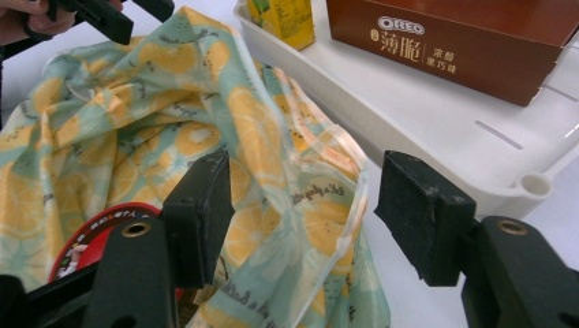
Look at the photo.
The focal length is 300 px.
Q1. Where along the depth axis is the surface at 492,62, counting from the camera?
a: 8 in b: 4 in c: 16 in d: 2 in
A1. a

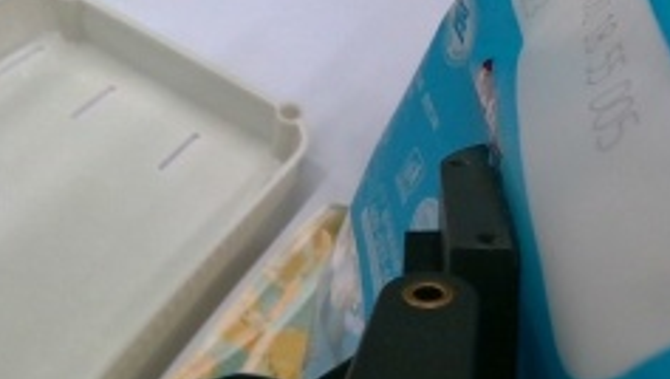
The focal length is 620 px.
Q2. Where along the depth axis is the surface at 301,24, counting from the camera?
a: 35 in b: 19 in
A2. b

